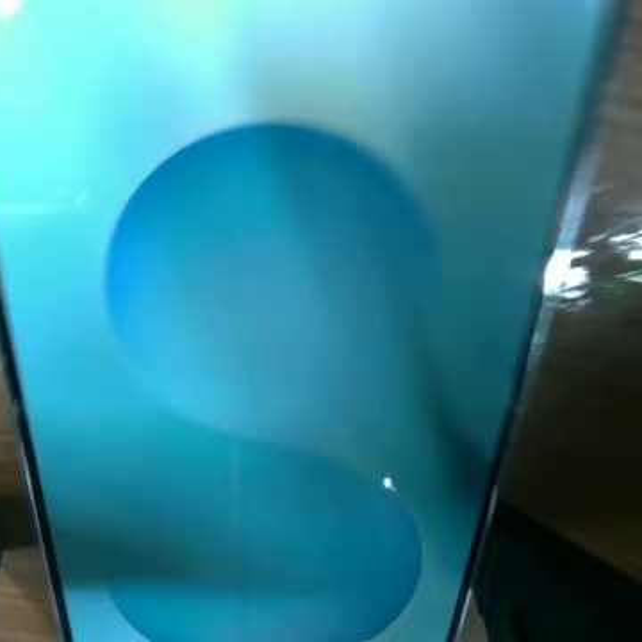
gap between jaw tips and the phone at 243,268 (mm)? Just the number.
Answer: 47
